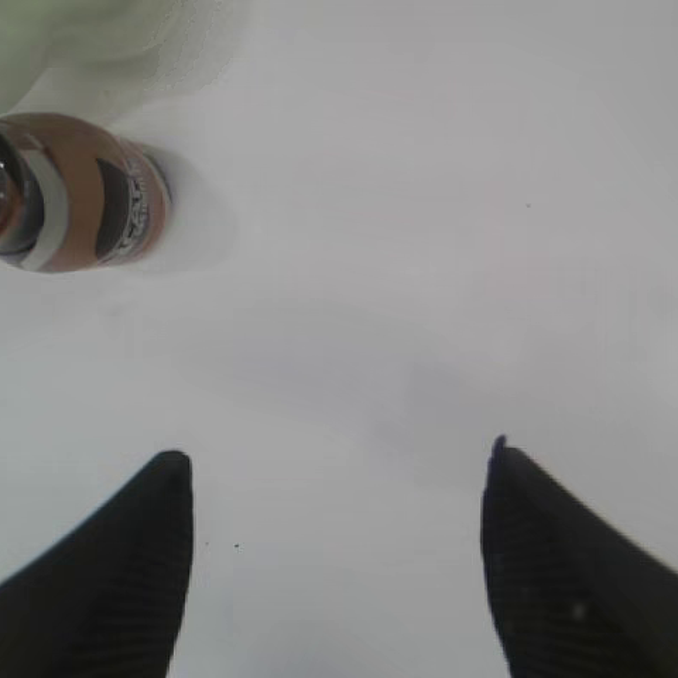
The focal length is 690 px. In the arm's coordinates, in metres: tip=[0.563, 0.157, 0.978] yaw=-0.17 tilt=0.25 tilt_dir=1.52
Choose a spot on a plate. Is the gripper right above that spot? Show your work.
Plate: pixel (14, 43)
Where the gripper would land: (343, 330)
Gap right in the image ≈ -0.149 m
Gap up in the image ≈ 0.129 m
Image right, in the arm's axes = (cos(yaw), sin(yaw)) = (cos(-0.17), sin(-0.17)) = (0.986, -0.169)
Image up, in the arm's axes = (-sin(yaw), cos(yaw)) = (0.169, 0.986)
Move = gap right × image right + gap up × image up = -0.149 × (0.986, -0.169) + 0.129 × (0.169, 0.986) = (-0.125, 0.152) m
Target = tip + move = (0.563, 0.157) + (-0.125, 0.152) = (0.438, 0.309) m
Length of the move = √((-0.125)² + 0.152²) = 0.197 m
Lined up (within 0.02 m)? 0.197 ≥ 0.02, so no
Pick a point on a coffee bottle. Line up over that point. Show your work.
Coffee bottle: pixel (43, 198)
Where the gripper would land: (343, 330)
Gap right in the image ≈ -0.092 m
Gap up in the image ≈ 0.055 m
Image right, in the arm's axes = (cos(yaw), sin(yaw)) = (cos(-0.17), sin(-0.17)) = (0.986, -0.169)
Image up, in the arm's axes = (-sin(yaw), cos(yaw)) = (0.169, 0.986)
Move = gap right × image right + gap up × image up = -0.092 × (0.986, -0.169) + 0.055 × (0.169, 0.986) = (-0.081, 0.070) m
Target = tip + move = (0.563, 0.157) + (-0.081, 0.070) = (0.482, 0.227) m
Length of the move = √((-0.081)² + 0.070²) = 0.107 m
Lined up before the move (within 0.02 m)? 0.107 ≥ 0.02, so no
